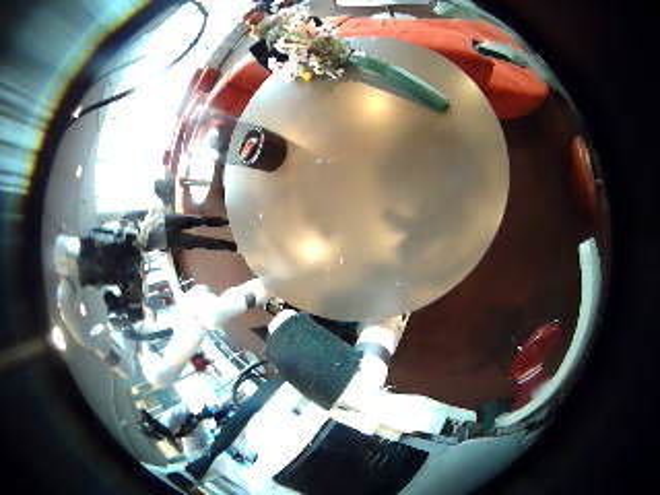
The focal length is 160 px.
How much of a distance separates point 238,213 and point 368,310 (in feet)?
1.820

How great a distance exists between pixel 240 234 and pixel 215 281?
265.8 cm

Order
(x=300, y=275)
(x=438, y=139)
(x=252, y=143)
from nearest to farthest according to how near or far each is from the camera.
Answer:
(x=438, y=139) < (x=252, y=143) < (x=300, y=275)

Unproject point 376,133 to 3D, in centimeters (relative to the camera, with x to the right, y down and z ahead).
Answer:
(11.0, -23.7, 27.8)

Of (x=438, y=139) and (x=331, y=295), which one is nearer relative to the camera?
(x=438, y=139)

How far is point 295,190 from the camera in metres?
0.400

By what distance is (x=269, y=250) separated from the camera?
48.9 centimetres

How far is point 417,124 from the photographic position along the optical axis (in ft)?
0.764

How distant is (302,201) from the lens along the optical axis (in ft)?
1.299

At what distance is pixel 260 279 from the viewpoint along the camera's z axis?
53.8 centimetres

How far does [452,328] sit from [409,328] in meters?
0.347

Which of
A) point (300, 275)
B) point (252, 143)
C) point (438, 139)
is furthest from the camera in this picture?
point (300, 275)

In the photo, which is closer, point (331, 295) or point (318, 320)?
point (331, 295)

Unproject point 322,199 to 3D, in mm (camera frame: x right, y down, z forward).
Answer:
(-4, -108, 366)

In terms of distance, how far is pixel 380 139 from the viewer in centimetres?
27.7

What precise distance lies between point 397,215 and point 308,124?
1.073 feet

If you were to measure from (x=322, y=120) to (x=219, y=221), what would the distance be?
191.5 cm

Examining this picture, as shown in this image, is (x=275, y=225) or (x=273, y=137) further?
(x=275, y=225)

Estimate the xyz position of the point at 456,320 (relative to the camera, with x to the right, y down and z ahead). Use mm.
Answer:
(971, 564, 840)

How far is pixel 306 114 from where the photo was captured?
34.7 centimetres

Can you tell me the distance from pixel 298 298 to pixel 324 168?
37.4 centimetres

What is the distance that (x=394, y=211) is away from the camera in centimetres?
29.2

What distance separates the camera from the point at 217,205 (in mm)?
1997
